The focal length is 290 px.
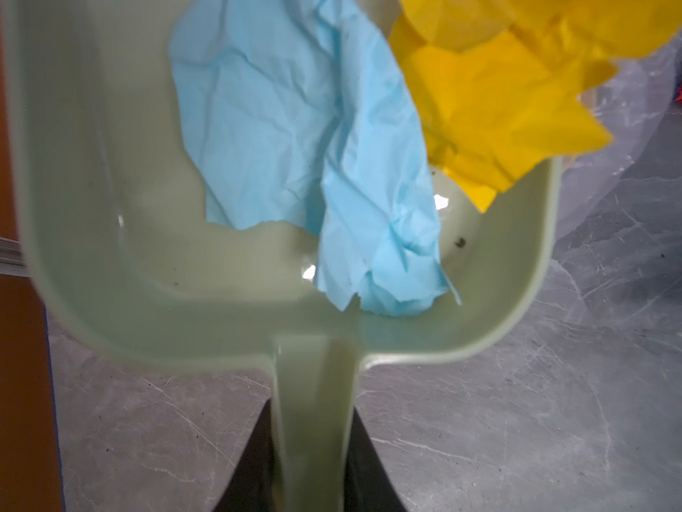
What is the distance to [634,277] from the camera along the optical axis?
1.198 ft

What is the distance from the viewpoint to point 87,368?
410 millimetres

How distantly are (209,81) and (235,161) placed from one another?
2.0 centimetres

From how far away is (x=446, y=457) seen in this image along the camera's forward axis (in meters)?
0.35

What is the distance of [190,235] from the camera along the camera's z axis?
0.08 meters

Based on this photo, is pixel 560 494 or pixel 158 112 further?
pixel 560 494

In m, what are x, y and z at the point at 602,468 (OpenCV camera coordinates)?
(0.268, 0.205, 0.333)

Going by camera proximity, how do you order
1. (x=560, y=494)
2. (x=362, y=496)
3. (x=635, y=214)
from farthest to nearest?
(x=635, y=214), (x=560, y=494), (x=362, y=496)

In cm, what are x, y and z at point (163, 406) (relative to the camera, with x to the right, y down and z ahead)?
(-25.7, 20.2, 38.9)

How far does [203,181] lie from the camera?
0.08 m

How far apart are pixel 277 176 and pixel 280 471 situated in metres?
0.07

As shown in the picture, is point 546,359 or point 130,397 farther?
point 130,397

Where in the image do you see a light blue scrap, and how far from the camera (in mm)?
(299, 146), 78 mm

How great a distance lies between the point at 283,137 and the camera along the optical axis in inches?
3.04

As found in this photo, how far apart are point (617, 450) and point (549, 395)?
72 mm

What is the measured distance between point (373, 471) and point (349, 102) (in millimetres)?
84

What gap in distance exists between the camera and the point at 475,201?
3.41 inches

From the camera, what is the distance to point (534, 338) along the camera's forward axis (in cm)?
36.2

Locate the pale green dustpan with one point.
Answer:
(109,222)

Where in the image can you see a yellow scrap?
(498, 111)
